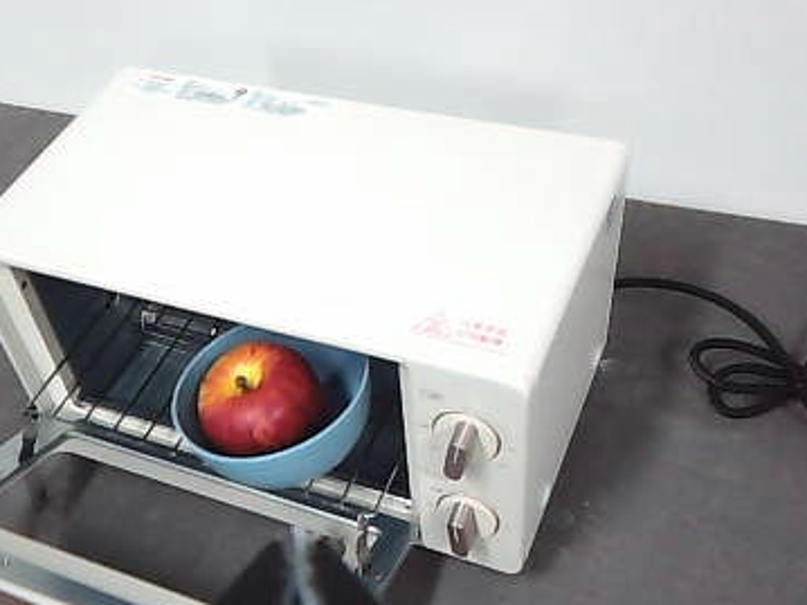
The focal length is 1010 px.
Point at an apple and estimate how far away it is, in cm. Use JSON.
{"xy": [261, 394], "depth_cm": 58.0}
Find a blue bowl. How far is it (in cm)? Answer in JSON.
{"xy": [340, 369], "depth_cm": 60.9}
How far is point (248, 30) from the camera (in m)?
0.902
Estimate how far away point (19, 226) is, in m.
0.626
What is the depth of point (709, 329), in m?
0.772
